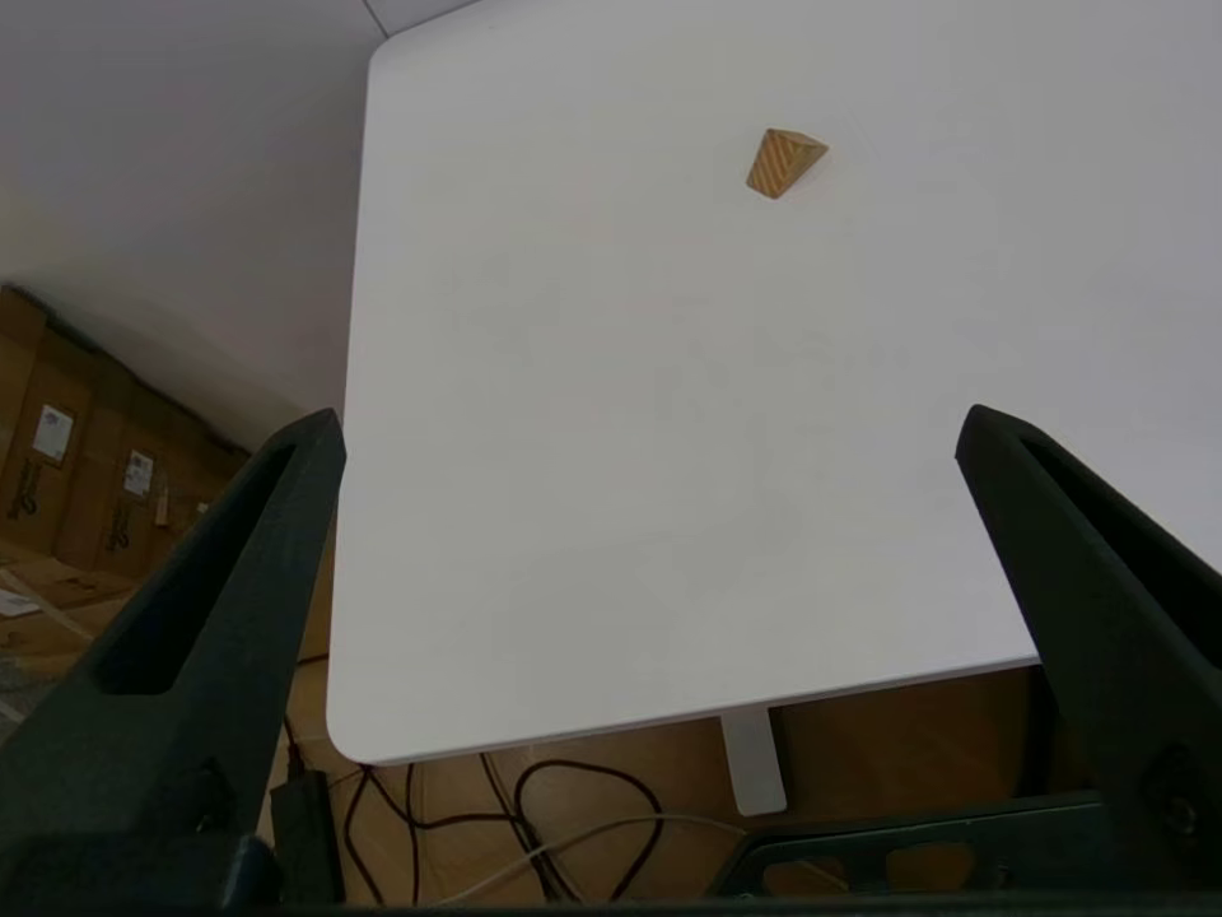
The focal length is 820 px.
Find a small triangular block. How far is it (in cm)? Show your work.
Position in the image: (791, 150)
Edge pixels: (768, 196), (799, 134)
Apparent span = √((799 - 768)² + (196 - 134)²) = 69 px
Real span ≈ 3.8 cm
Distance from the camera = focal length × real span / apparent span = 820 × 3.8 / 69 = 45.2 cm
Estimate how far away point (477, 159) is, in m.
0.588
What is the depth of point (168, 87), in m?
0.723
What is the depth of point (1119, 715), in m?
0.087
